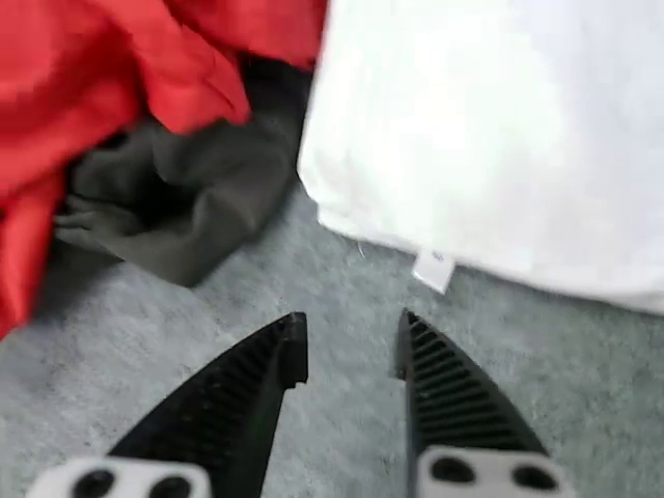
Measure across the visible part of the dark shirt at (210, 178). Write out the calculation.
Physical size ≈ 9.7 cm
Edge pixels: (91, 248), (302, 124)
Size in the image = sqrt((302 - 91)^2 + (248 - 124)^2) = 245 px
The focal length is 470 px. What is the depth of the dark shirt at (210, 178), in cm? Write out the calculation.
Depth = focal length * physical size / size in the image = 470 * 9.7 / 245 = 18.6 cm
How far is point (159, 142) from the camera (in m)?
0.172
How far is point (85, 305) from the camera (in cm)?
22.1
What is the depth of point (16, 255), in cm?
17.9
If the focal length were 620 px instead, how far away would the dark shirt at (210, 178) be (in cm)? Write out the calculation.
Depth = focal length * physical size / size in the image = 620 * 9.7 / 245 = 24.5 cm
